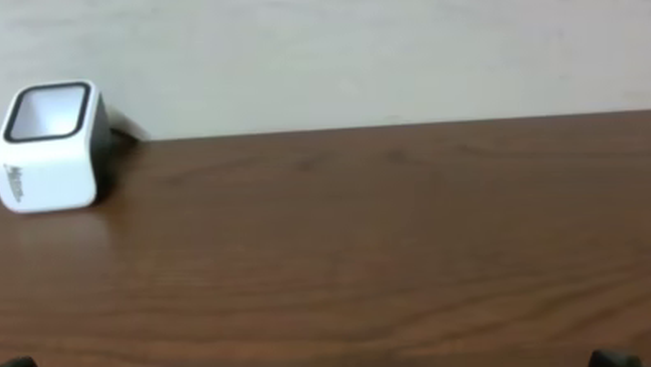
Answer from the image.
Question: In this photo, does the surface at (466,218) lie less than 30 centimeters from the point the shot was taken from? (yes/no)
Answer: No.

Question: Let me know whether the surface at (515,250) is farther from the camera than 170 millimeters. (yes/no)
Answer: Yes.

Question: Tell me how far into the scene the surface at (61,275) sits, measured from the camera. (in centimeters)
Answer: 39.4 centimeters.

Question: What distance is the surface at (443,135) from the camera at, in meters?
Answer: 0.581 meters.

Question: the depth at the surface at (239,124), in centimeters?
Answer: 60.5 centimeters.

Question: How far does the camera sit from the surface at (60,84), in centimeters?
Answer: 52.3 centimeters.

